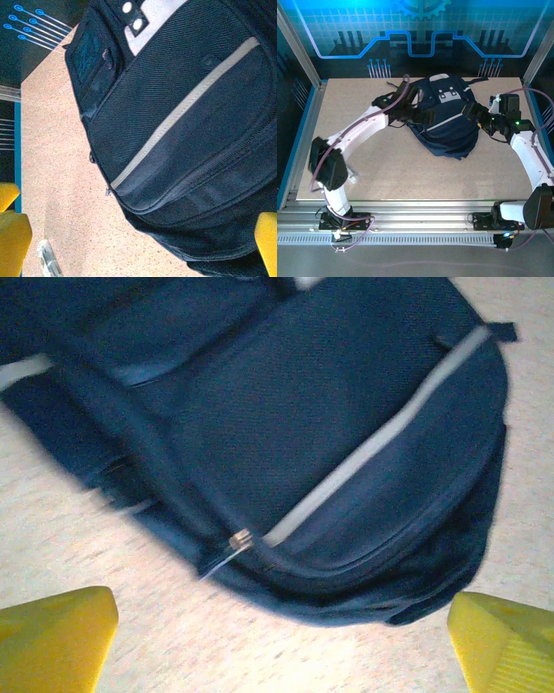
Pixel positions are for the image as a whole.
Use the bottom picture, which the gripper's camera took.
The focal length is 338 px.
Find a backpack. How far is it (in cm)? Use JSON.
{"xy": [346, 433], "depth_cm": 22.0}
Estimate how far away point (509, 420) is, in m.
0.383
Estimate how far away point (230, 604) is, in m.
0.268
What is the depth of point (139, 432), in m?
0.203
